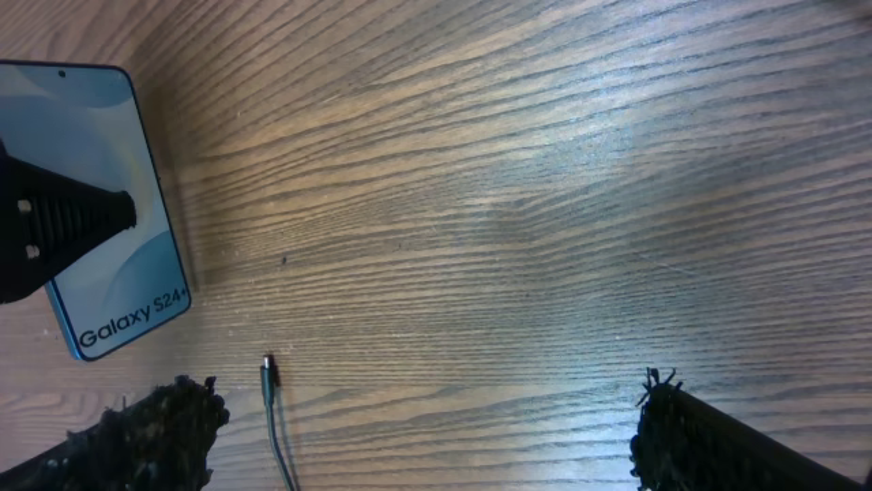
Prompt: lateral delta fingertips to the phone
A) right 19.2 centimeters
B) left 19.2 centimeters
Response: B) left 19.2 centimeters

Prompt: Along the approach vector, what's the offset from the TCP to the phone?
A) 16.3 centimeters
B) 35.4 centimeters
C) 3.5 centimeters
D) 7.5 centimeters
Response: A) 16.3 centimeters

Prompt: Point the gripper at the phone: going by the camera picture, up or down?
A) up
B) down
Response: A) up

